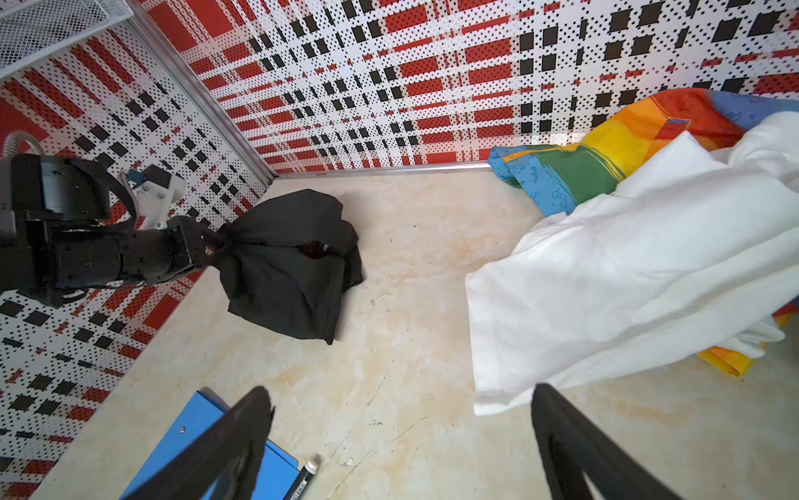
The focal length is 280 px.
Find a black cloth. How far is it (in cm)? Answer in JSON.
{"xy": [287, 261], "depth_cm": 41.9}
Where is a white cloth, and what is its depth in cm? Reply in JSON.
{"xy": [631, 283], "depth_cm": 24.8}
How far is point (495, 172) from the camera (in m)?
0.496
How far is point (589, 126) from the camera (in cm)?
46.9
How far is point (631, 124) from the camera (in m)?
0.380
